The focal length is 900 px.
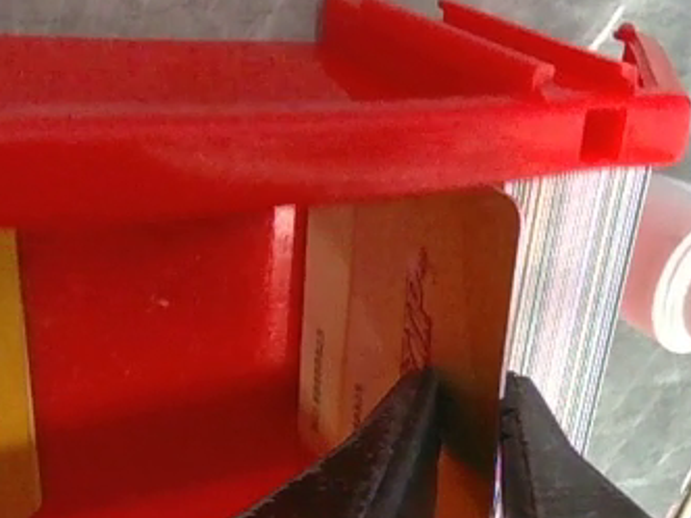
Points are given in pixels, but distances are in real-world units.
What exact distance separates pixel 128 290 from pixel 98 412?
0.086 ft

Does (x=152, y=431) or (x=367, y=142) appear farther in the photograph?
(x=152, y=431)

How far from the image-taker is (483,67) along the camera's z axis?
123 millimetres

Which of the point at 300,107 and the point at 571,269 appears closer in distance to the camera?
the point at 300,107

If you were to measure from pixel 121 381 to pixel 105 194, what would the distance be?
10.1 centimetres

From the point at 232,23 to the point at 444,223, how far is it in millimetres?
62

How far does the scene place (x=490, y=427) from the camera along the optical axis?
12.9cm

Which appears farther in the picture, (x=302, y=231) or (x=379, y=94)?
(x=302, y=231)

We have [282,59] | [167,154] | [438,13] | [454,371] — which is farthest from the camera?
[438,13]

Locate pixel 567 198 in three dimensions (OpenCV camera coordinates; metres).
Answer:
(0.037, -0.010, 0.146)

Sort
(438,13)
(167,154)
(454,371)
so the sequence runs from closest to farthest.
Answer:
(167,154), (454,371), (438,13)

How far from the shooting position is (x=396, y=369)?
0.507ft

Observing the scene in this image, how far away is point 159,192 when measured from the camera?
3.66 inches

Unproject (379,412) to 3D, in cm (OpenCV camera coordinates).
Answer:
(0.5, 2.0, 12.0)

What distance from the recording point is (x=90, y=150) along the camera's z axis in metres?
0.088

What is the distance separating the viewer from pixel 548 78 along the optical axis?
0.379ft

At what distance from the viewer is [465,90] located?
0.416 ft

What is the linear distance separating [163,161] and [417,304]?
0.063 metres

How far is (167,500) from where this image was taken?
0.199 m

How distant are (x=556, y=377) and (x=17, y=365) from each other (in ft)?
0.322

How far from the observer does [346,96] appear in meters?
0.144

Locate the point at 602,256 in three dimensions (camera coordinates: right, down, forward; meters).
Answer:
(0.046, 0.000, 0.157)

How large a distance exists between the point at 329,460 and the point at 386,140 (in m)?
0.037
